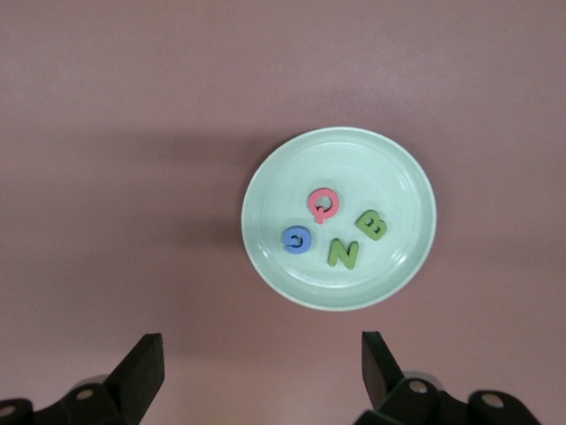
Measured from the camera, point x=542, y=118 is 33.1 centimetres away.
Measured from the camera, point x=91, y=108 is 35.4 centimetres away.
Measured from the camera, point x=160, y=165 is 36.7 centimetres away.
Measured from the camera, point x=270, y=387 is 44.5 centimetres away.
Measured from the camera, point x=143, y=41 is 33.2 centimetres away.
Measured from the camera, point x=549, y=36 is 31.1 centimetres away.
